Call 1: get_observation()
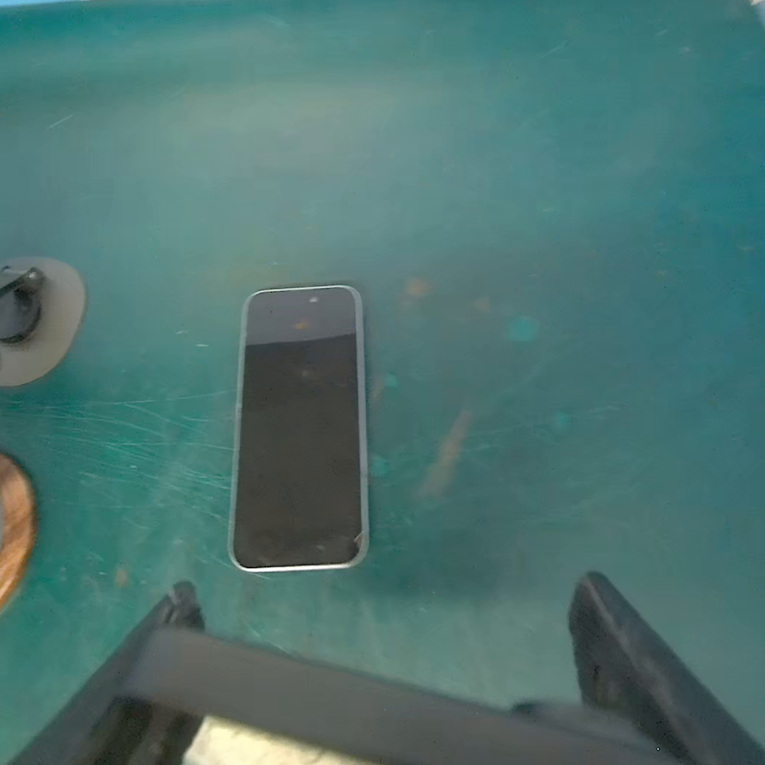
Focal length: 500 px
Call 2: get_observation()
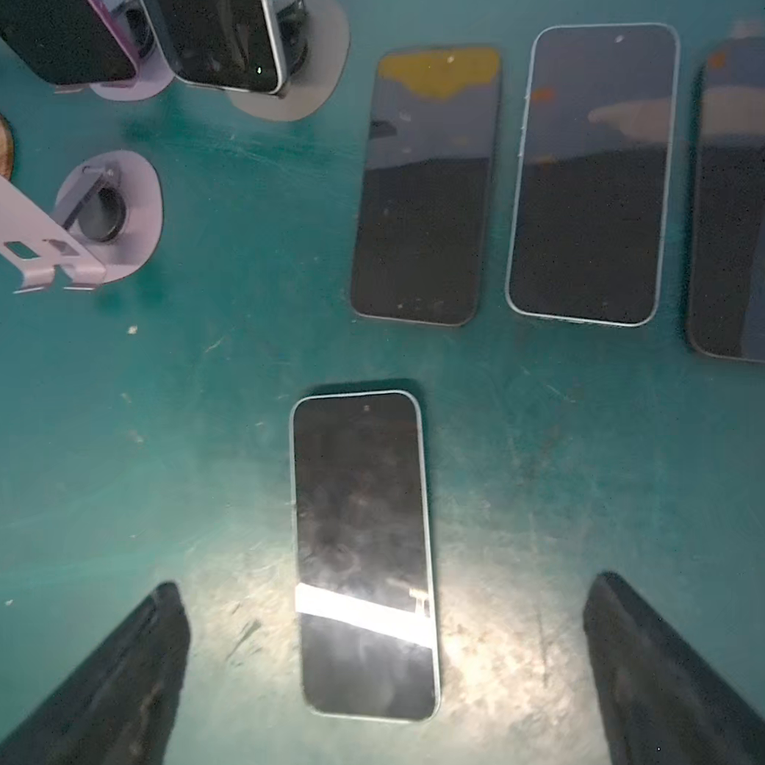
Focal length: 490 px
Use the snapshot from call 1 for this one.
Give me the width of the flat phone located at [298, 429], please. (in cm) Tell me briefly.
Maybe 7 centimeters.
